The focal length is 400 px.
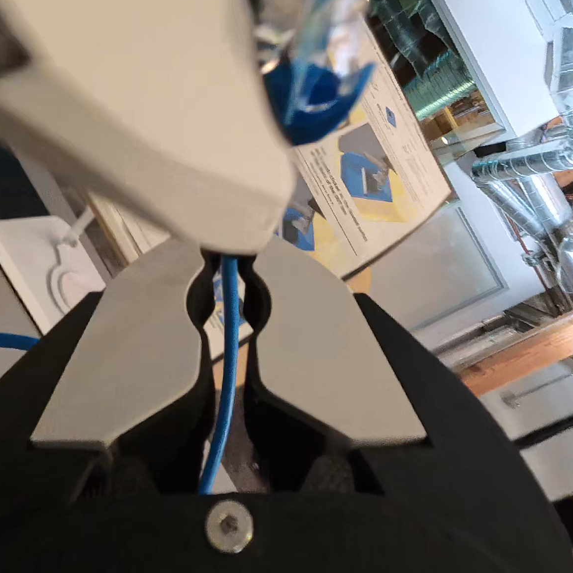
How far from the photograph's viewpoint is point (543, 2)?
91.43 inches

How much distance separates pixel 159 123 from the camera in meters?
0.032

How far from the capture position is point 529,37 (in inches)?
97.29

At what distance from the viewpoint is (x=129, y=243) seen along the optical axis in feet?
1.221

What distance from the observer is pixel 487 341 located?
4763mm

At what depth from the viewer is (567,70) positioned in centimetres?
235.7

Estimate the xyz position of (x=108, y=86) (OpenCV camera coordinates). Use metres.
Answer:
(-0.013, -0.015, 0.026)

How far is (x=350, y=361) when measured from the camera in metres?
0.082

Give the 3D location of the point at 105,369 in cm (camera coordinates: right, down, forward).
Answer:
(-3.5, 1.5, 7.4)

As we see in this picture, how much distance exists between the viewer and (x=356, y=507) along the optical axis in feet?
0.187

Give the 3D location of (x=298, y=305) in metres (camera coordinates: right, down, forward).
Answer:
(0.002, 0.004, 0.094)

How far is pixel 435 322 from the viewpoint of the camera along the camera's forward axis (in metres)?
4.281
